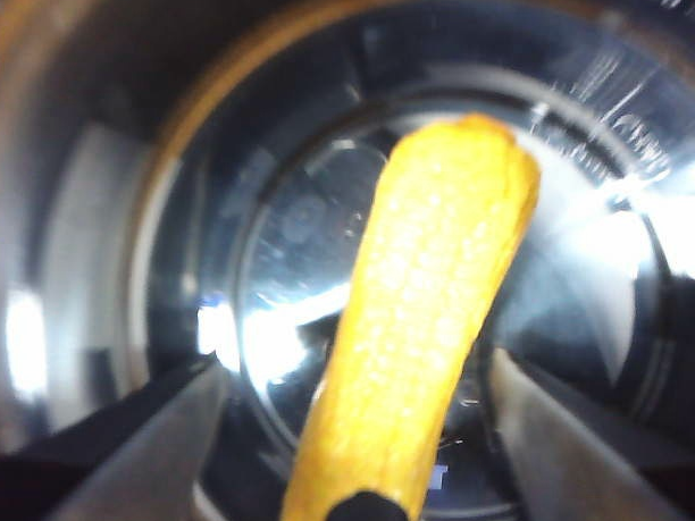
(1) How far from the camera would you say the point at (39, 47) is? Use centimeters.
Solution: 10.6 cm
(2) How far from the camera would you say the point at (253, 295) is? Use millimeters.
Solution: 153 mm
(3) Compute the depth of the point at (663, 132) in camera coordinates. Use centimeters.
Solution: 14.3 cm
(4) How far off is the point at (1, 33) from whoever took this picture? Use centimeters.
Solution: 10.0 cm
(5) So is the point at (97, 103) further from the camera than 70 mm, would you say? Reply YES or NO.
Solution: YES
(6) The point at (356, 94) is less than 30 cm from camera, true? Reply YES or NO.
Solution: YES
